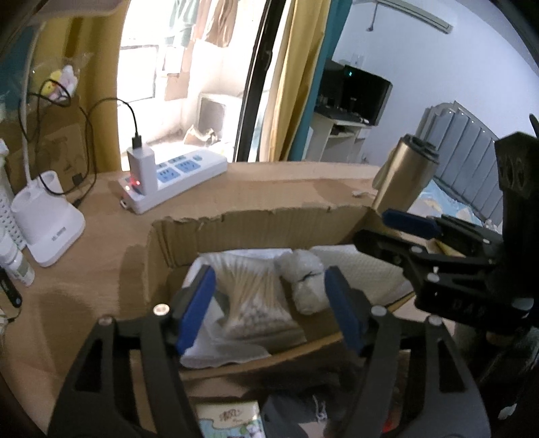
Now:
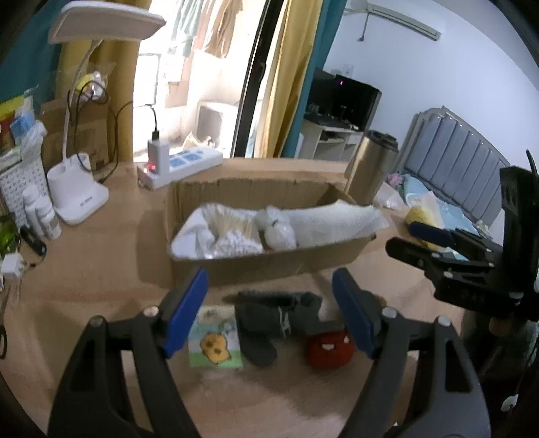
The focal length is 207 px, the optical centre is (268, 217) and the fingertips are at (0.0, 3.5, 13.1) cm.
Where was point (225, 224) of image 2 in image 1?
[238, 290]
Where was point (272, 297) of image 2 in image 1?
[305, 389]
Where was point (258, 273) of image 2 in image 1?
[287, 358]
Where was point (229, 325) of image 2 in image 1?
[253, 427]
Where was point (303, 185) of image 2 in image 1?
[338, 211]
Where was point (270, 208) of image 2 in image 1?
[300, 255]
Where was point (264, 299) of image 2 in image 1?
[296, 392]
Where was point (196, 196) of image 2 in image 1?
[192, 238]
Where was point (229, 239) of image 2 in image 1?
[245, 316]
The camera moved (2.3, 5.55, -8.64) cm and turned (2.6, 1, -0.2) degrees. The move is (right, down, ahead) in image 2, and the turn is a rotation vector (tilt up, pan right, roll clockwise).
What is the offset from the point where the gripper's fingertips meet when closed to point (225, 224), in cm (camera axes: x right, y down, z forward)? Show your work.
In image 1: (238, 290)
Lens distortion: small
Without the rotation = (238, 290) rotated by (-2.6, -1, 0.2) degrees = (233, 301)
Disparity in y = 301 - 224 = 77 px
Pixels from centre = 301 - 217 = 84 px
Depth = (focal length · move down - pixels from centre · move ahead) / disparity = (207 · 5.55 - 84 · (-8.64)) / 77 = (1148.85 - (-725.76)) / 77 = 1874.61 / 77 = 24.3 cm
Right of the camera = (x - centre x) · depth / focal length = (225 - 268) · 24.3 / 207 = -5.0 cm
Down from the camera = (y - centre y) · depth / focal length = (224 - 217) · 24.3 / 207 = 0.8 cm
From the fingertips = (right, down, depth) - fingertips = (-5.0, 0.8, 24.3) - (0.0, 3.5, 13.1) = (-5.0, -2.7, 11.2) cm
If I closed now, would that point be between the fingertips? no
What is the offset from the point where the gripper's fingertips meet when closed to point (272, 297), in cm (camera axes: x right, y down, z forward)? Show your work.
In image 1: (305, 389)
Lens distortion: too large to triangulate
Estimated depth ≈ 20.0 cm
Right of the camera ≈ 0.4 cm
Down from the camera ≈ 8.1 cm
From the fingertips = (right, down, depth) - fingertips = (0.4, 8.1, 20.0) - (0.0, 3.5, 13.1) = (0.4, 4.6, 6.9) cm
If I closed now, would that point be between the fingertips? no
